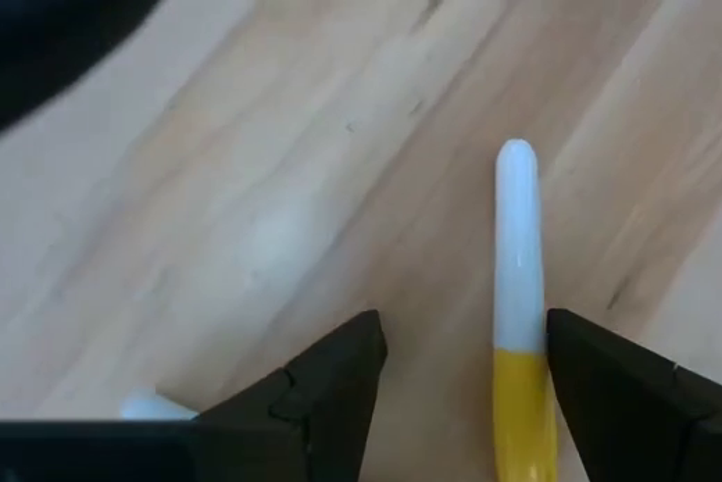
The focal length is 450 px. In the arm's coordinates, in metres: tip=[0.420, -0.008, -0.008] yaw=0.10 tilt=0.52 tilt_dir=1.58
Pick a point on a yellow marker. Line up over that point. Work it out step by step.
Yellow marker: at (525, 438)
Spot straight below the gripper: (466, 332)
Gap right in the image ≈ 0.012 m
Gap up in the image ≈ -0.022 m
Image right, in the arm's axes = (cos(yaw), sin(yaw)) = (cos(0.10), sin(0.10)) = (0.995, 0.100)
Image up, in the arm's axes = (-sin(yaw), cos(yaw)) = (-0.100, 0.995)
Move = gap right × image right + gap up × image up = 0.012 × (0.995, 0.100) + (-0.022) × (-0.100, 0.995) = (0.014, -0.021) m
Goal = tip + move = (0.420, -0.008) + (0.014, -0.021) = (0.434, -0.029) m
Distance to move = √(0.014² + (-0.021)²) = 0.025 m
Lined up before the move (within 0.02 m)? 0.025 ≥ 0.02, so no
